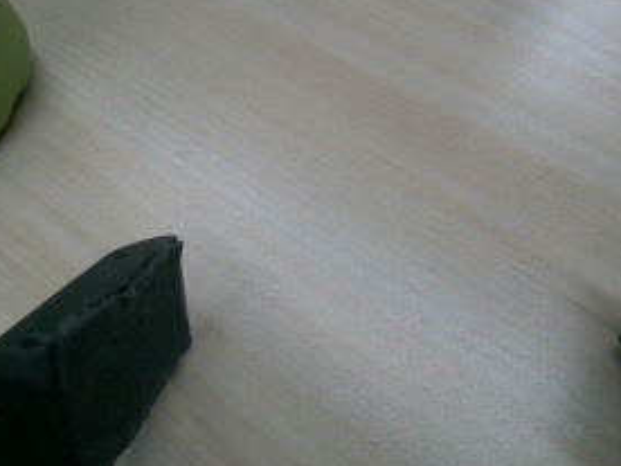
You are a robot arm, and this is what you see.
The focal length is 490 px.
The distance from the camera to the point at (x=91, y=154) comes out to 127 mm.
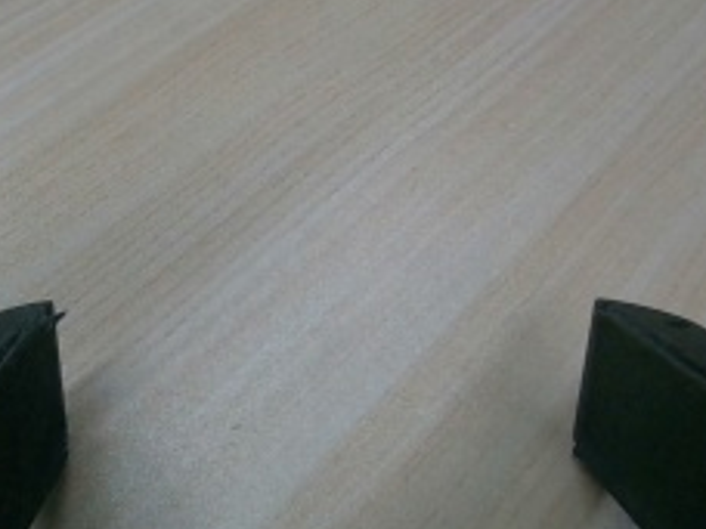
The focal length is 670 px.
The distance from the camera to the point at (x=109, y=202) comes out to 121 mm.
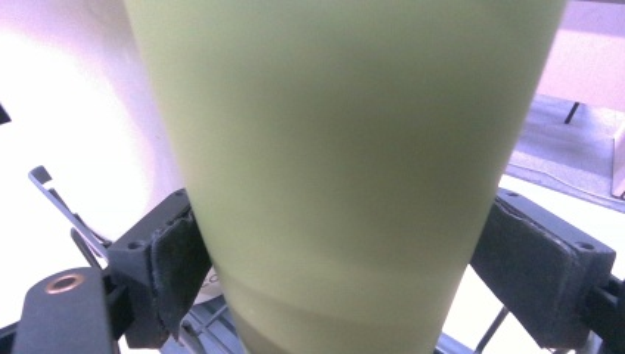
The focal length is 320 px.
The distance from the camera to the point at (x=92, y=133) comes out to 103 mm.
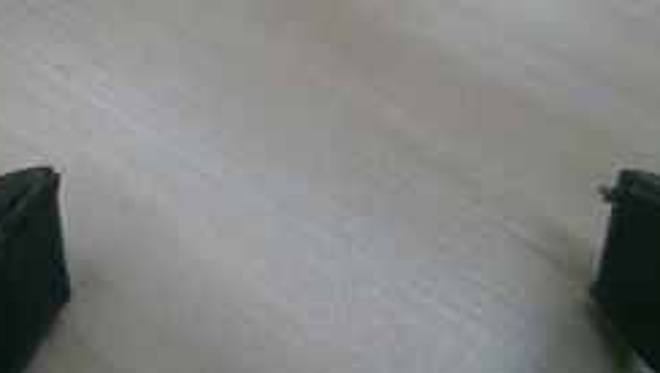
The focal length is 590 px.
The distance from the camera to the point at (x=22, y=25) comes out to 118 mm.
